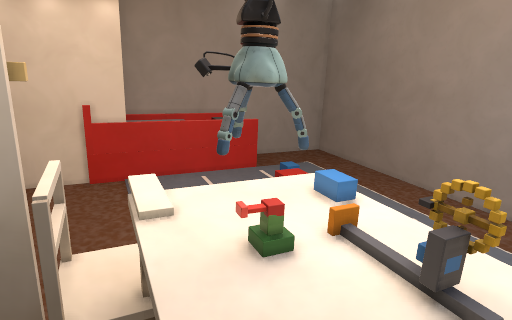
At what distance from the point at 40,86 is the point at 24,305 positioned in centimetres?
211.7

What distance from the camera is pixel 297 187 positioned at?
101.4 centimetres

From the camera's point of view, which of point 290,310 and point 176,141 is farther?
point 176,141

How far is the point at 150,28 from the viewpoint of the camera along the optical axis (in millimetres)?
3442

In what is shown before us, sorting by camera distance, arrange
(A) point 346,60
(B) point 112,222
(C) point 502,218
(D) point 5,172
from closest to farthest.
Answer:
(C) point 502,218
(D) point 5,172
(B) point 112,222
(A) point 346,60

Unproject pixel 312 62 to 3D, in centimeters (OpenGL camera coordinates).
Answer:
(75.7, 130.7, -438.5)

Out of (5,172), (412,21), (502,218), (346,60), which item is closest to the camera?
(502,218)

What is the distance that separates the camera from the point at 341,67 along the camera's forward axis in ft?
13.86

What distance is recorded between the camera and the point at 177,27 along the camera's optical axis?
11.657 ft

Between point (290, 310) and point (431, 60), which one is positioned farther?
point (431, 60)

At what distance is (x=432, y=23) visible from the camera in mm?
3051

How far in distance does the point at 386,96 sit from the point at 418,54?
54.1 cm

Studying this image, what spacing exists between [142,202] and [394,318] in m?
0.59

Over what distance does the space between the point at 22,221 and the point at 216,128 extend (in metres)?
2.39

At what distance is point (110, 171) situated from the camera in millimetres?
3060

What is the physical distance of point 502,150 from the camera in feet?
8.53

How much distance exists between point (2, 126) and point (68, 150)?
2.08 meters

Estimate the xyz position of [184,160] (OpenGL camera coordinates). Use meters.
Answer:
(-0.730, -0.005, -3.342)

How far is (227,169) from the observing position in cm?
357.3

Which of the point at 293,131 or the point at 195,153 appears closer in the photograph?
the point at 195,153

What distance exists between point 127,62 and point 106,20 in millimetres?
678

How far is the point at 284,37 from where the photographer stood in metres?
4.12

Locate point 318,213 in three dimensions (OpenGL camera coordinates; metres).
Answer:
(0.159, -0.136, -0.831)
